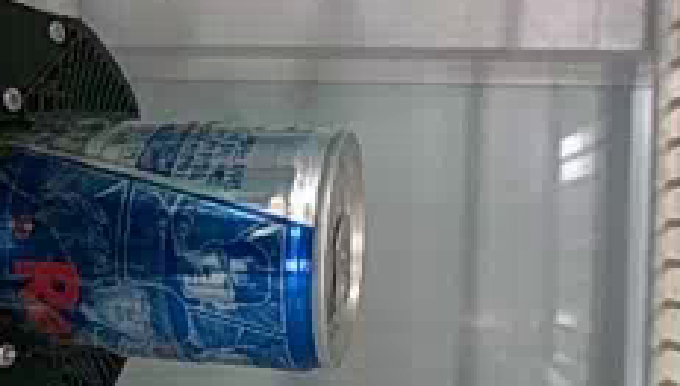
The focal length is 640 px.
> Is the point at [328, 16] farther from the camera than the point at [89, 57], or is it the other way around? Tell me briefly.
Farther: the point at [328, 16]
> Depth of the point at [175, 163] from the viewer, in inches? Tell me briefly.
Estimated at 5.0 in.
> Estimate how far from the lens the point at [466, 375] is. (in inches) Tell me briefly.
Estimated at 11.7 in.
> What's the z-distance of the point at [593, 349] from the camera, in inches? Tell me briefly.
Somewhere near 11.5 in.
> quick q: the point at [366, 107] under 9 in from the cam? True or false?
false
